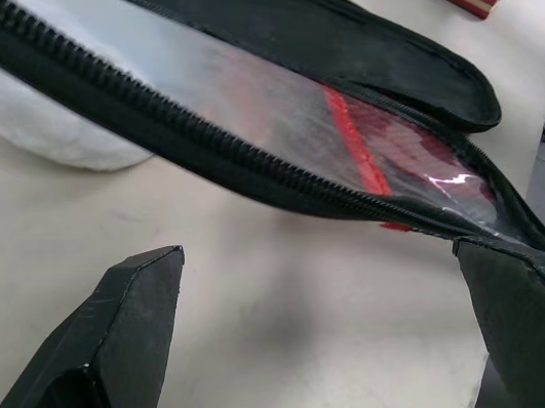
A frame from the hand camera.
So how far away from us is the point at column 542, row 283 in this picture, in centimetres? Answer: 7.1 centimeters.
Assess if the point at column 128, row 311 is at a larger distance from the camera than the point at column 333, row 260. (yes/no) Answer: No.
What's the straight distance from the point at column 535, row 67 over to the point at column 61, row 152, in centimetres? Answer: 36.2 centimeters.
